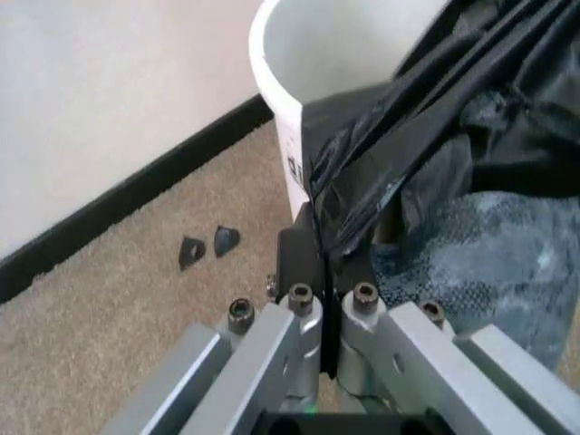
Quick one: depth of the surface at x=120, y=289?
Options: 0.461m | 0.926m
0.461m
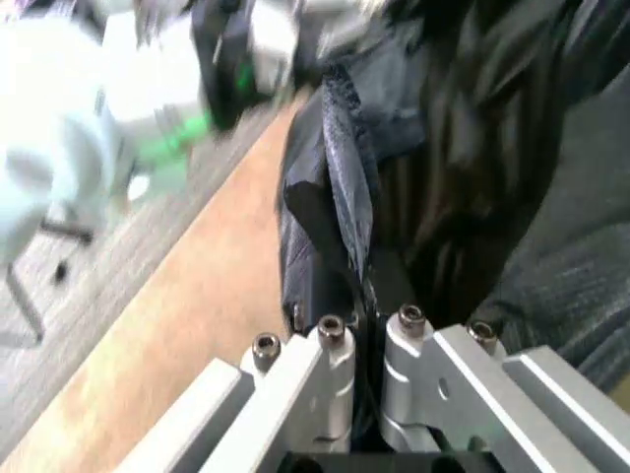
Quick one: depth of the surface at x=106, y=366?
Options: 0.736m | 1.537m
0.736m
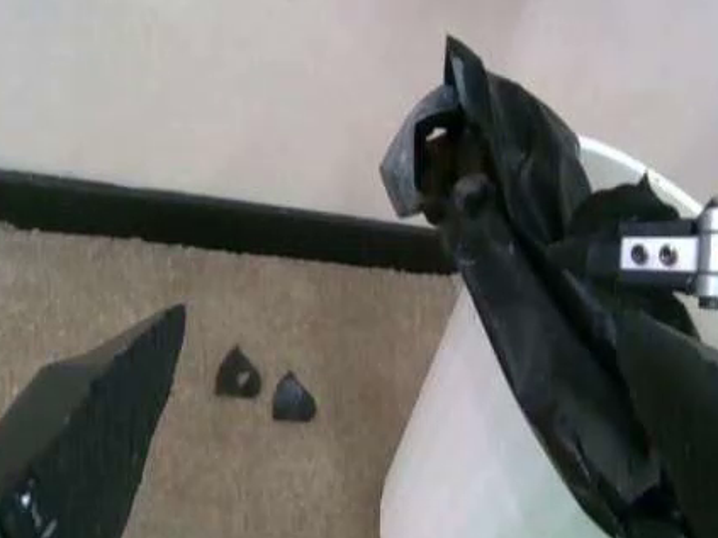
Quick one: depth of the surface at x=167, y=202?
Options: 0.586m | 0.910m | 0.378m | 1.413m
0.586m
